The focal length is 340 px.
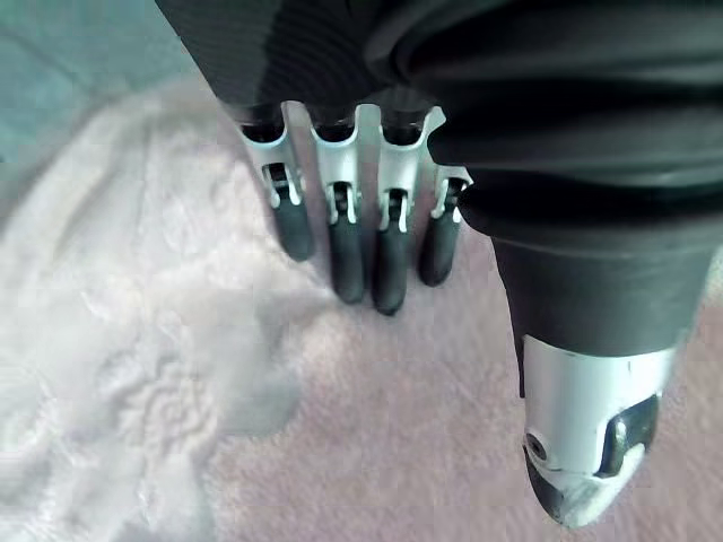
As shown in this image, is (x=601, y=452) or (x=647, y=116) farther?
(x=601, y=452)

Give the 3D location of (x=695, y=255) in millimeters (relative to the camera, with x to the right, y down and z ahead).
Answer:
(47, -4, 50)

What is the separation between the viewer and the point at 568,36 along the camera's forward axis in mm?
42

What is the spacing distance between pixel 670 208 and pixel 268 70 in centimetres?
8.6

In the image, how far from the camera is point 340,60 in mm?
72

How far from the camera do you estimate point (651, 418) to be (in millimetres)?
62

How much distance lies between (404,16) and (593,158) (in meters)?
0.034

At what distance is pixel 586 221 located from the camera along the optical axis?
0.048 meters

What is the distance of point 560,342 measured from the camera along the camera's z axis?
60mm

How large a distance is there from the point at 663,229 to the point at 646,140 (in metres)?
0.012

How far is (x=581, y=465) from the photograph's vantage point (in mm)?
65

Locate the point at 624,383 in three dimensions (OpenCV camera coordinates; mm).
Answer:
(43, 17, 58)

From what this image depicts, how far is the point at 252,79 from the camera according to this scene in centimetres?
8.7

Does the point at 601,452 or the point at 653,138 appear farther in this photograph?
the point at 601,452

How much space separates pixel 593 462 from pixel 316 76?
0.334ft

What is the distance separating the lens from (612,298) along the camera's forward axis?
0.052 meters
